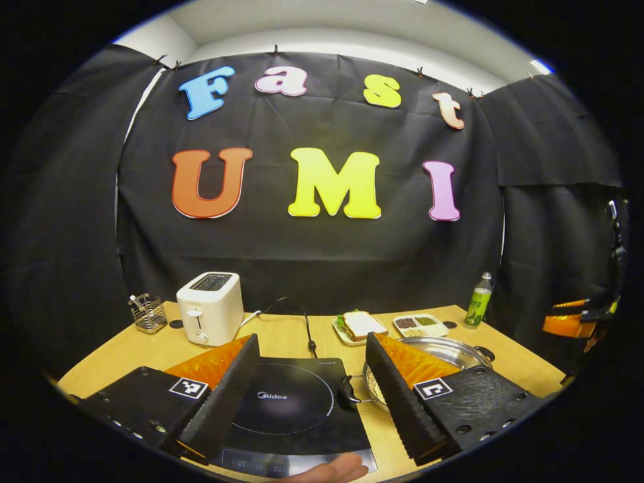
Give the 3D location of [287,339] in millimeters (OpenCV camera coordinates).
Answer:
(-90, 292, 502)

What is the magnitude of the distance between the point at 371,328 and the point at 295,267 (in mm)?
346

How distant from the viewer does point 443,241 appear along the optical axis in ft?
2.558

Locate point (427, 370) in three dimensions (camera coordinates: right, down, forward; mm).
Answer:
(55, 76, 82)

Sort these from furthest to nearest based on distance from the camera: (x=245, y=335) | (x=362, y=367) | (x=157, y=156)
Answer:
(x=157, y=156) → (x=245, y=335) → (x=362, y=367)

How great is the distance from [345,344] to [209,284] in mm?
388

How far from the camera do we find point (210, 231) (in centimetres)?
66.5

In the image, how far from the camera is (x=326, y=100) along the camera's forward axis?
0.705 metres

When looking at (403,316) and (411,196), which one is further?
(411,196)

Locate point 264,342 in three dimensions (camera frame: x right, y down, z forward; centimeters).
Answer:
(-14.6, 29.4, 48.0)

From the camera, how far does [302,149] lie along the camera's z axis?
2.359ft

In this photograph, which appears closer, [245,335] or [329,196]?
[245,335]

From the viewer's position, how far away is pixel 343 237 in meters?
0.745

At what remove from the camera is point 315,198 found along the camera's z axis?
0.734 metres

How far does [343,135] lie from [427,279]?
2.382 ft

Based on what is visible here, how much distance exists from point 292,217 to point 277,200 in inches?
3.22

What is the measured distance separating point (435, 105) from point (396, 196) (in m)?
0.666

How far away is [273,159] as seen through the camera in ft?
2.309

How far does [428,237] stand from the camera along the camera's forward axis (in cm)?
77.3

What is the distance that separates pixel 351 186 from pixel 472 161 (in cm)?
66.1

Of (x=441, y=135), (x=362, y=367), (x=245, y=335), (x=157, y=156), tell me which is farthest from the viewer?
(x=441, y=135)

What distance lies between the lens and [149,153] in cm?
57.5
